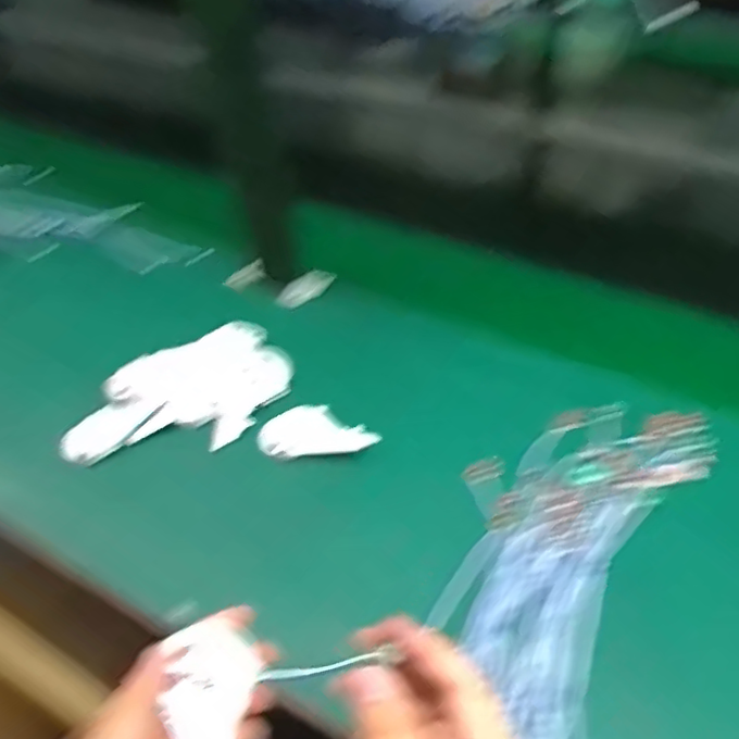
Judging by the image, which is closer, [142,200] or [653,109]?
[142,200]

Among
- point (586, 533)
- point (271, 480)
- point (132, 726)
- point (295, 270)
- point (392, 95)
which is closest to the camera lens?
point (132, 726)

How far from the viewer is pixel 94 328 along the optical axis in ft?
3.033

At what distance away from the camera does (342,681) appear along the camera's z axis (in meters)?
0.335

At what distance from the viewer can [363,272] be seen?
2.573 ft

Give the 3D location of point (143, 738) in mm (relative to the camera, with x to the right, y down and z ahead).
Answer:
(-111, 181, 339)

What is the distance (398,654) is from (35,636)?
69.2cm

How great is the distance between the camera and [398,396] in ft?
2.801

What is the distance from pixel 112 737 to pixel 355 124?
161.6 cm

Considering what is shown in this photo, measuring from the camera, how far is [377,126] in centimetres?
178.0

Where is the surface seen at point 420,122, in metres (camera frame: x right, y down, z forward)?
(0.135, -0.660, 1.847)

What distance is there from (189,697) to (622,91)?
179.2 cm

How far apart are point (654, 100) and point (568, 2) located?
597 millimetres

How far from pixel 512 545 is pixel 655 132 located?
1.611 metres

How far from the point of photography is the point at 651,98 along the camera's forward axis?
5.783 ft

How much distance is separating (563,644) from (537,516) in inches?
4.00

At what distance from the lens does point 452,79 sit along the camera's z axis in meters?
1.776

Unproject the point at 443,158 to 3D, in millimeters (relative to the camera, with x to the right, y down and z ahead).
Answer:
(215, -610, 1995)

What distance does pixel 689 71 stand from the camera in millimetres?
1689

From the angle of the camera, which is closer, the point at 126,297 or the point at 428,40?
the point at 126,297

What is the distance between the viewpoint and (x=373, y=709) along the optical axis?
1.043 ft

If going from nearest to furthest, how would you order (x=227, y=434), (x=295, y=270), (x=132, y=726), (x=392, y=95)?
(x=132, y=726) → (x=227, y=434) → (x=295, y=270) → (x=392, y=95)

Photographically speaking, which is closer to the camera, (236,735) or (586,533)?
(236,735)
